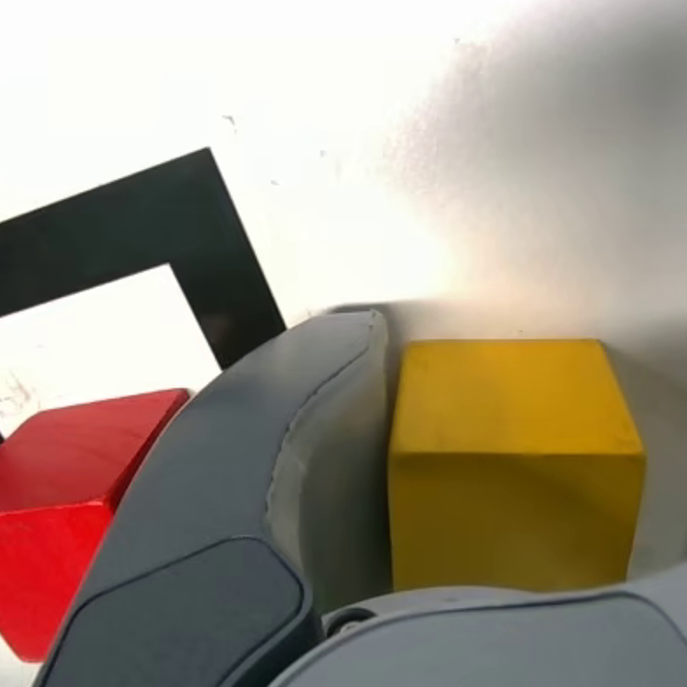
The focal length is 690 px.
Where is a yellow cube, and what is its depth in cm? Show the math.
Position in the image: (511, 462)
Edge pixels: (388, 464), (645, 464)
Apparent size = 645 - 388 = 257 px
Physical size ~ 3.9 cm
Distance = focal length * physical size / apparent size = 690 * 3.9 / 257 = 10.5 cm
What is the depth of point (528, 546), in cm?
11.2
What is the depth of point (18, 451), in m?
0.144
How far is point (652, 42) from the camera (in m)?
0.111
